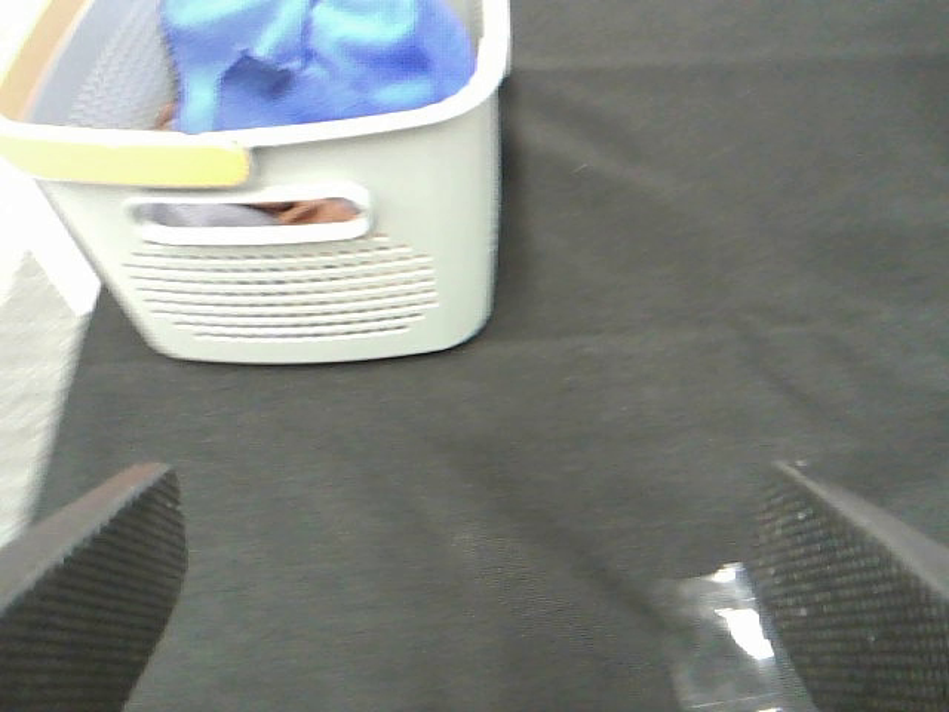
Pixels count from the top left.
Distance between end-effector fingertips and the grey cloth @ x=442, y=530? Estimated at 30.1 centimeters.
